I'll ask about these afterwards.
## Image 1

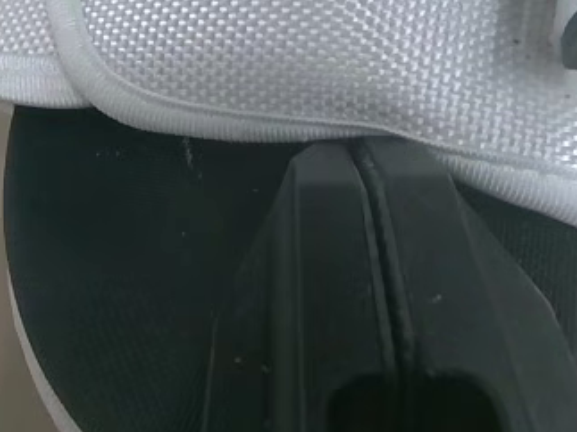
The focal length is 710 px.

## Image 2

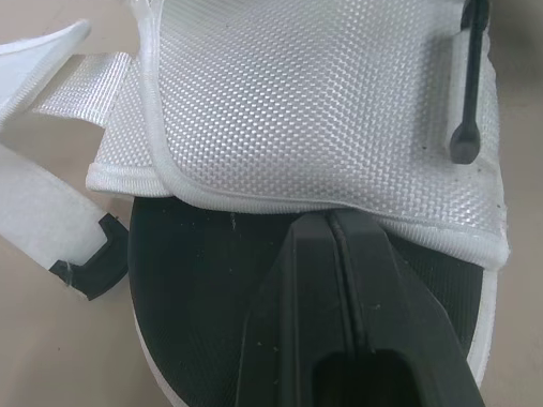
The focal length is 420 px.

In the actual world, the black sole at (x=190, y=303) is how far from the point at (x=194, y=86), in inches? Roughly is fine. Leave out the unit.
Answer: 2
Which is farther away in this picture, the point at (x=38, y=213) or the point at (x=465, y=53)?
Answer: point at (x=38, y=213)
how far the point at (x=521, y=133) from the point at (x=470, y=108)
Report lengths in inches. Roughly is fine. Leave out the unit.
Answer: 2
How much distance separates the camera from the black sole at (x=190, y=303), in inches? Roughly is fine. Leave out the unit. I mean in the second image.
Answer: 4
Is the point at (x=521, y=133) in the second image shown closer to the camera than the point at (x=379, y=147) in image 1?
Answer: no
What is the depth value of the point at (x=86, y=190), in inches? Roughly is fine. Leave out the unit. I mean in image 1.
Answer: 4
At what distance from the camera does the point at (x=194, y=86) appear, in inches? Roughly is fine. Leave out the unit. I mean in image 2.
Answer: 4
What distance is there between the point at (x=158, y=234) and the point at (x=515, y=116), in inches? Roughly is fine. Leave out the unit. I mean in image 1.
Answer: 2
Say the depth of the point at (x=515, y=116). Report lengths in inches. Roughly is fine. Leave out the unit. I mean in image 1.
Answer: 3
